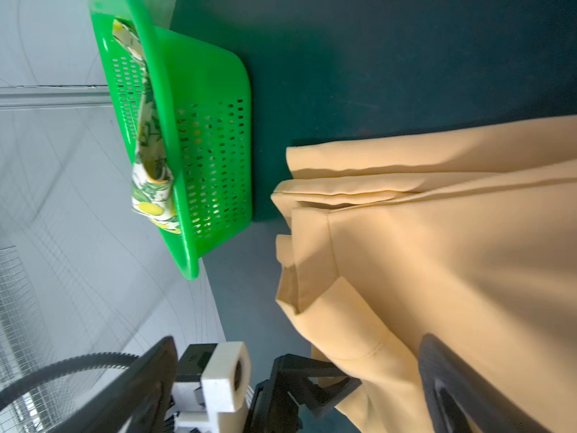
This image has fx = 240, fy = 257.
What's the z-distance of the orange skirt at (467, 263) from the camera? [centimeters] 12 centimeters, roughly.
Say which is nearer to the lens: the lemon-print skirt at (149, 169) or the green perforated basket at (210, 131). The lemon-print skirt is closer to the camera.
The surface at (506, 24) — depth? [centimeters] It's roughly 9 centimeters from the lens.
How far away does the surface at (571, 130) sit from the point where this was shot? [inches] Depth: 3 inches.
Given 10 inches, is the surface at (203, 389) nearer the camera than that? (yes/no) yes
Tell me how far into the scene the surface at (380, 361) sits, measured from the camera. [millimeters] Maybe 143 millimeters.
